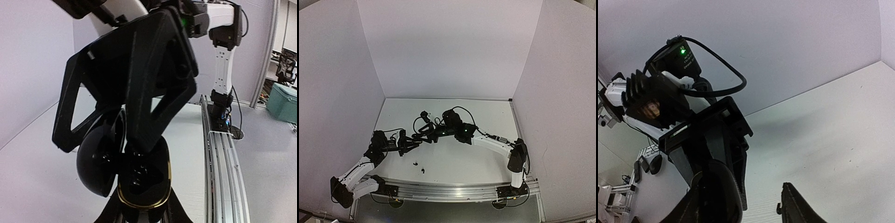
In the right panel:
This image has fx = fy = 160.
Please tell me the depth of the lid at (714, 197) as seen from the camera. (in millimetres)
82

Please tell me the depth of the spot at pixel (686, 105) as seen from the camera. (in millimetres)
125

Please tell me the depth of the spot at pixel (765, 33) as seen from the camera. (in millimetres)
434

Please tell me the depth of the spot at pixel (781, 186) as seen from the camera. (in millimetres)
375

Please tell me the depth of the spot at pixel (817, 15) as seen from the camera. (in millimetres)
398

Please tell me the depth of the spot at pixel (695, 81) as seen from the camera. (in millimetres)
202

